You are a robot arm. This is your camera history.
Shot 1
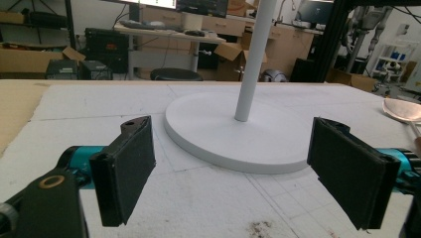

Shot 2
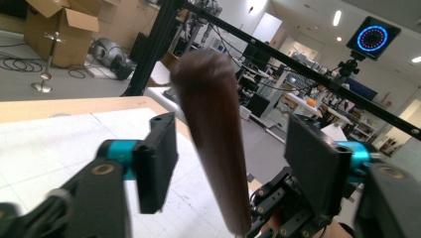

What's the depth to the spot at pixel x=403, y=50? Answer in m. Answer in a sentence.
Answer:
Its depth is about 4.629 m.
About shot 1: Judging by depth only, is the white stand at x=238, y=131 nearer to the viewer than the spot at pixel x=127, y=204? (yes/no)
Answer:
no
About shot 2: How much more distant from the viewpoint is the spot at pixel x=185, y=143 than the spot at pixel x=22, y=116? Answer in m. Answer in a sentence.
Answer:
The spot at pixel x=185, y=143 sits 0.202 m further back.
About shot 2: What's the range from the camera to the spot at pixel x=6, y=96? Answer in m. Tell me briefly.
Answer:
About 1.325 m from the camera.
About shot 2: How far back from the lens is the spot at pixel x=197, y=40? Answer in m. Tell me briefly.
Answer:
Looks like 4.088 m.
